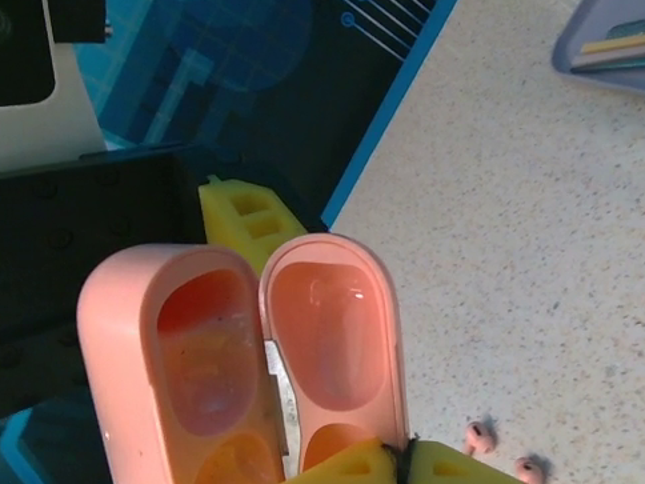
After the wrist spins the camera 360 degrees about its viewing axis, where does the salmon-pink earbud at (480,440) appear, left or right?
right
To spot the salmon-pink earbud at (480,440) near the end of an edge-to-edge sweep of the photo, should the sweep begin at the right or left edge?
left
